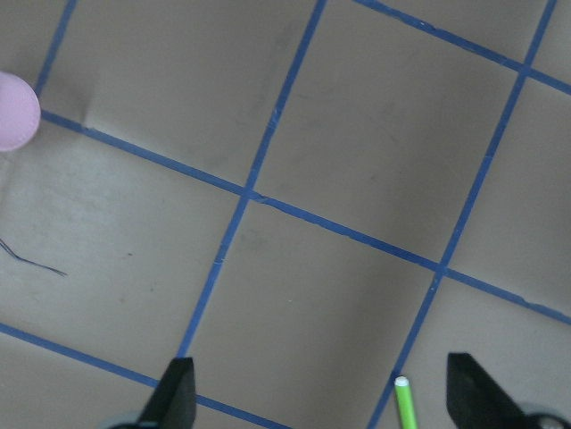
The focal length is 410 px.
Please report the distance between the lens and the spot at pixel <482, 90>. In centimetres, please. approximately 46.0 cm
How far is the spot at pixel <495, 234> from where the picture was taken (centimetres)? approximately 47.4 cm
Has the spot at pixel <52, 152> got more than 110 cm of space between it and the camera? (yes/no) no
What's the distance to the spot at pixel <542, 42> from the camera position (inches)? approximately 18.1 in
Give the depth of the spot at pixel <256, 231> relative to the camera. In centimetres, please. approximately 46.3 cm
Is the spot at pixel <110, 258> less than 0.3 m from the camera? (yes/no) no
